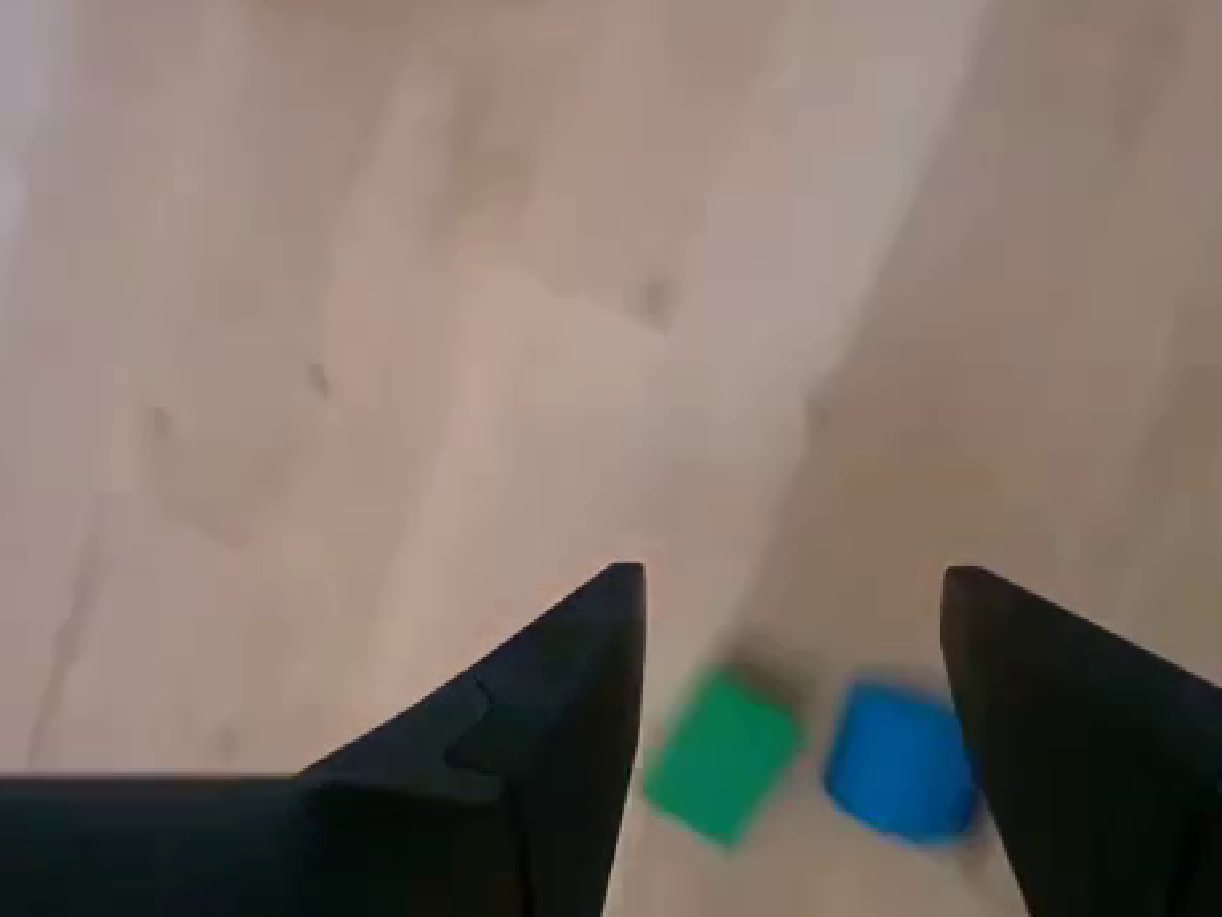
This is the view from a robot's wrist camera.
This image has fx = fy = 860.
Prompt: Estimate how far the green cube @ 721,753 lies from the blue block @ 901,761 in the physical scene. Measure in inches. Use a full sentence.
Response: The estimated distance from the green cube @ 721,753 to the blue block @ 901,761 is 1.7 inches.

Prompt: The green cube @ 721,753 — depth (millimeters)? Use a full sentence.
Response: The camera sees the green cube @ 721,753 at a depth of 211 millimeters.

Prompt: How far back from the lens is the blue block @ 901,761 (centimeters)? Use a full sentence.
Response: Looking through the camera, the blue block @ 901,761 is about 20.6 centimeters away.

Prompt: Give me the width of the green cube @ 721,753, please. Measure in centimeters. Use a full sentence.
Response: The estimated width of the green cube @ 721,753 is 2.8 centimeters.

